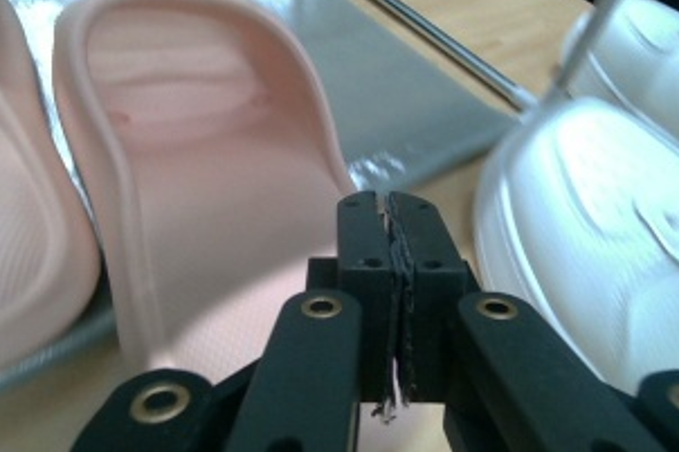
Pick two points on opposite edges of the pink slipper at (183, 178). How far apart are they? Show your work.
True size ~ 9.4 cm
Edges: (93, 203), (336, 138)
Size in pixels = sqrt((336 - 93)**2 + (203 - 138)**2) = 252 px
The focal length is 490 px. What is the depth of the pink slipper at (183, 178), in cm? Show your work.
Depth = focal length * true size / size in pixels = 490 * 9.4 / 252 = 18.3 cm
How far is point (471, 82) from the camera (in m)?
0.321
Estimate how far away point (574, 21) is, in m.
0.415
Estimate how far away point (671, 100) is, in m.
0.272
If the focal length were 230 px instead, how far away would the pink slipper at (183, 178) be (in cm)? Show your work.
Depth = focal length * true size / size in pixels = 230 * 9.4 / 252 = 8.6 cm
